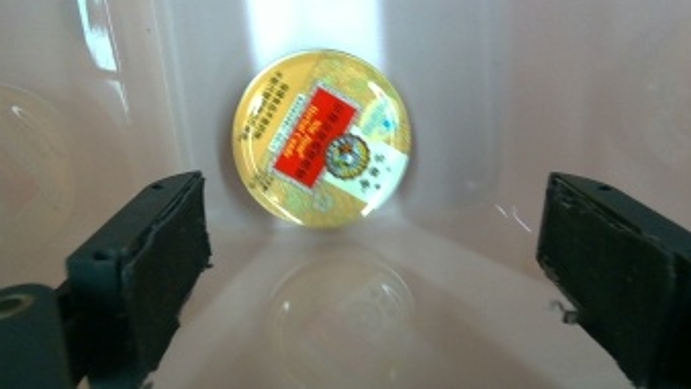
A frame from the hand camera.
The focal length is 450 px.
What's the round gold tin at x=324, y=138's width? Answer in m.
around 0.068 meters

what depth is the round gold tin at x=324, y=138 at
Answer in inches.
around 6.8 inches

